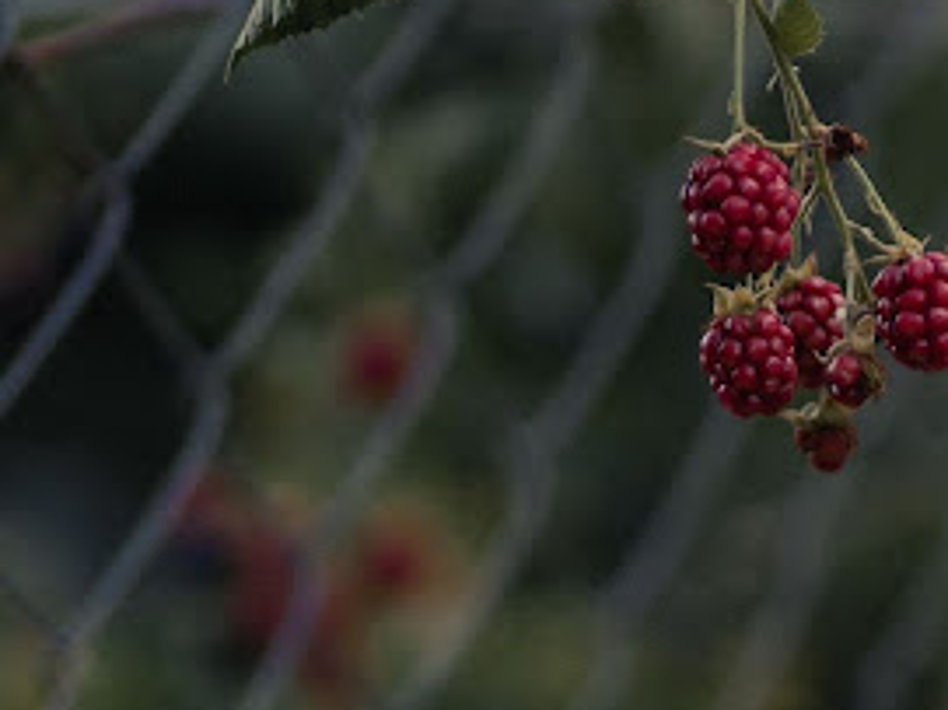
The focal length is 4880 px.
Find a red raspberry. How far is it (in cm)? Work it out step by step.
Location: (739, 208)
Endpoints: (736, 145), (746, 274)
Apparent size = sqrt((746 - 736)**2 + (274 - 145)**2) = 129 px
Actual size ~ 1.9 cm
Distance from the camera = focal length * actual size / apparent size = 4880 * 1.9 / 129 = 71.9 cm
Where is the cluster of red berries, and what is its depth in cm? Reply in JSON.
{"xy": [830, 327], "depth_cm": 72.9}
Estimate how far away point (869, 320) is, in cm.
73.1
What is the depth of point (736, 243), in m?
0.706
